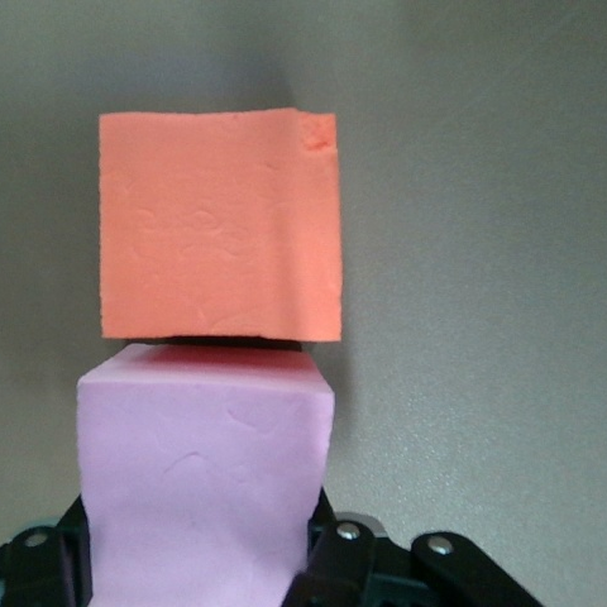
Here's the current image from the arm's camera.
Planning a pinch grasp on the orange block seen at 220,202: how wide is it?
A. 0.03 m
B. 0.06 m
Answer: B. 0.06 m
